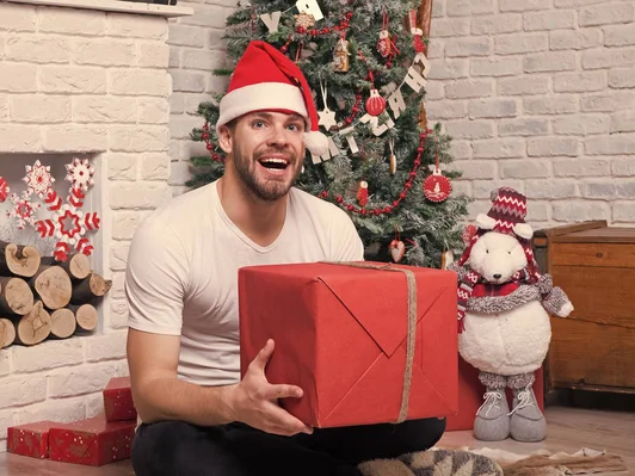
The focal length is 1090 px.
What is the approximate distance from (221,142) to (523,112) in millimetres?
2228

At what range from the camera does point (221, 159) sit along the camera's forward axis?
386 centimetres

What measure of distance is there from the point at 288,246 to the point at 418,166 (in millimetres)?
1657

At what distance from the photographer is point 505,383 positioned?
10.7 feet

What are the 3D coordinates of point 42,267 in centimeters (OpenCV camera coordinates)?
(-84, 9, 332)

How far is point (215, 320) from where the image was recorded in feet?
7.66

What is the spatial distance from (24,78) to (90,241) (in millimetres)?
575

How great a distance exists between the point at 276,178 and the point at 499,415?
133cm

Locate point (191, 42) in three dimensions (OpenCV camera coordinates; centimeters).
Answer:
(-48, -74, 411)

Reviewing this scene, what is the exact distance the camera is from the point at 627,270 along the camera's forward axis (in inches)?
137

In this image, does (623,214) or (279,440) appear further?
(623,214)

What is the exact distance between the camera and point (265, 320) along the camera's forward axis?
1.98 metres

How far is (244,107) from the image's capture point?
2.29 meters

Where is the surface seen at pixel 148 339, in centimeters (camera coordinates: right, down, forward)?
(-33, 20, 216)

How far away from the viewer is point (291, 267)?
2025 millimetres

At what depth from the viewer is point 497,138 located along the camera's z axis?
14.5ft

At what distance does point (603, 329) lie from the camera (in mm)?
3519

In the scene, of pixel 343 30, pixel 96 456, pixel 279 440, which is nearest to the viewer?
pixel 279 440

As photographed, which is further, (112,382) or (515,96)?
(515,96)

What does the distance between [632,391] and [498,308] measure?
0.62 m

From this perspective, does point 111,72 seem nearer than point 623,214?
Yes

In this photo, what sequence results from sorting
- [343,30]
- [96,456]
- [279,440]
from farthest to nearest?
[343,30], [96,456], [279,440]

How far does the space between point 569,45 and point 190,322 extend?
243 cm
